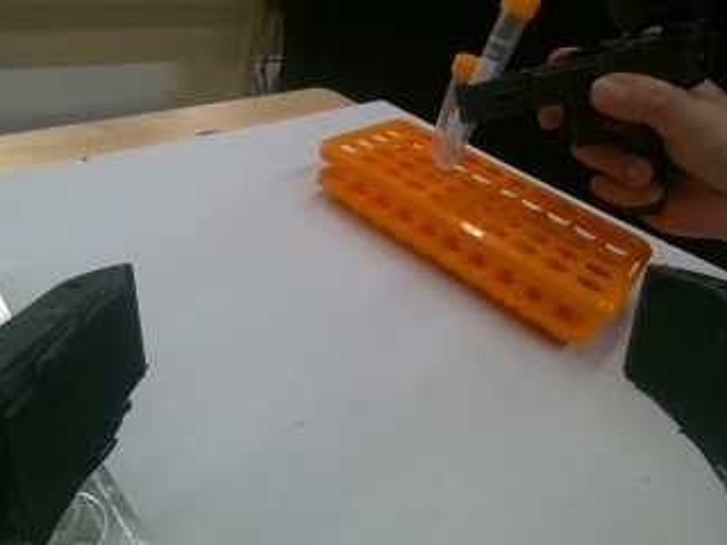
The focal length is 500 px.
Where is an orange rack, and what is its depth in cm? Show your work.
Position in the image: (498, 214)
Opposite edges: (324, 145), (624, 302)
Size in the image = sqrt((624 - 324)**2 + (302 - 145)**2) = 339 px
Real size ~ 23.9 cm
Distance = focal length * real size / size in the image = 500 * 23.9 / 339 = 35.3 cm
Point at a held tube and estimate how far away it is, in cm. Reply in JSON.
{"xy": [500, 39], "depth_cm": 30.3}
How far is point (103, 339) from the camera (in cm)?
7.6
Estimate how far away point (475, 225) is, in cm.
33.8
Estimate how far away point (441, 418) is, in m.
0.267
